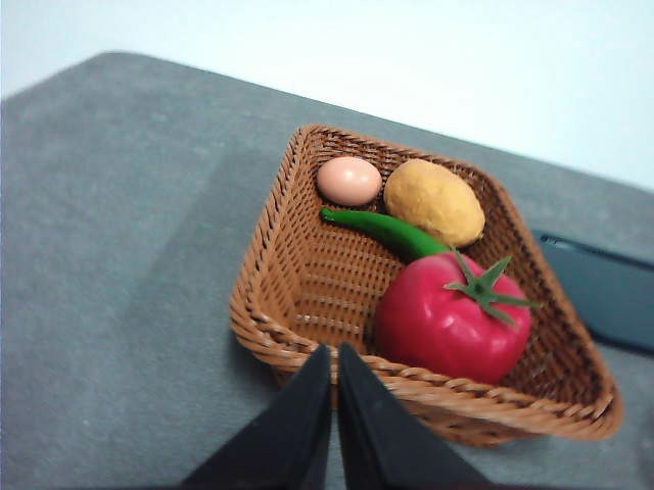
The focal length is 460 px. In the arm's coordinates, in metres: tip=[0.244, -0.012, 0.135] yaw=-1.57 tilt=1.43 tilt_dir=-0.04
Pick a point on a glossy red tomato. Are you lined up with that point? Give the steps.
Glossy red tomato: pixel (450, 320)
Spot straight below the gripper: below the image
Error right in the image ≈ 0.067 m
Error up in the image ≈ 0.085 m
Image right, in the arm's axes = (cos(yaw), sin(yaw)) = (cos(-1.57), sin(-1.57)) = (0.001, -1.000)
Image up, in the arm's axes = (-sin(yaw), cos(yaw)) = (1.000, 0.001)
Move = error right × image right + error up × image up = 0.067 × (0.001, -1.000) + 0.085 × (1.000, 0.001) = (0.085, -0.067) m
Target = tip + move = (0.244, -0.012) + (0.085, -0.067) = (0.329, -0.079) m
Distance to move = √(0.085² + (-0.067)²) = 0.108 m
Lined up (within 0.02 m)? 0.108 ≥ 0.02, so no
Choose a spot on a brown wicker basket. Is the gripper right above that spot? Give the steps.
Brown wicker basket: pixel (277, 296)
Spot straight below the gripper: below the image
Error right in the image ≈ -0.014 m
Error up in the image ≈ 0.122 m
Image right, in the arm's axes = (cos(yaw), sin(yaw)) = (cos(-1.57), sin(-1.57)) = (0.001, -1.000)
Image up, in the arm's axes = (-sin(yaw), cos(yaw)) = (1.000, 0.001)
Move = error right × image right + error up × image up = -0.014 × (0.001, -1.000) + 0.122 × (1.000, 0.001) = (0.122, 0.014) m
Target = tip + move = (0.244, -0.012) + (0.122, 0.014) = (0.366, 0.002) m
Distance to move = √(0.122² + 0.014²) = 0.123 m
Lined up (within 0.02 m)? 0.123 ≥ 0.02, so no
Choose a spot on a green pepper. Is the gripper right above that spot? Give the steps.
Green pepper: pixel (393, 233)
Spot straight below the gripper: below the image
Error right in the image ≈ 0.066 m
Error up in the image ≈ 0.230 m
Image right, in the arm's axes = (cos(yaw), sin(yaw)) = (cos(-1.57), sin(-1.57)) = (0.001, -1.000)
Image up, in the arm's axes = (-sin(yaw), cos(yaw)) = (1.000, 0.001)
Move = error right × image right + error up × image up = 0.066 × (0.001, -1.000) + 0.230 × (1.000, 0.001) = (0.230, -0.066) m
Target = tip + move = (0.244, -0.012) + (0.230, -0.066) = (0.474, -0.078) m
Distance to move = √(0.230² + (-0.066)²) = 0.239 m
Lined up (within 0.02 m)? 0.239 ≥ 0.02, so no
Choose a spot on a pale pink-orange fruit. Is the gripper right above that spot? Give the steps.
Pale pink-orange fruit: pixel (347, 181)
Spot straight below the gripper: below the image
Error right in the image ≈ 0.026 m
Error up in the image ≈ 0.281 m
Image right, in the arm's axes = (cos(yaw), sin(yaw)) = (cos(-1.57), sin(-1.57)) = (0.001, -1.000)
Image up, in the arm's axes = (-sin(yaw), cos(yaw)) = (1.000, 0.001)
Move = error right × image right + error up × image up = 0.026 × (0.001, -1.000) + 0.281 × (1.000, 0.001) = (0.281, -0.026) m
Target = tip + move = (0.244, -0.012) + (0.281, -0.026) = (0.525, -0.038) m
Distance to move = √(0.281² + (-0.026)²) = 0.282 m
Lined up (within 0.02 m)? 0.282 ≥ 0.02, so no
